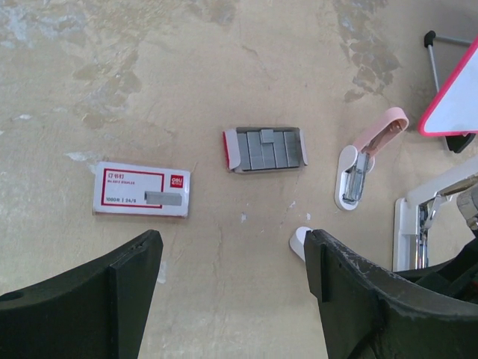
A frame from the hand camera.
the smaller pink stapler separation from fingertips (millimetres)	218
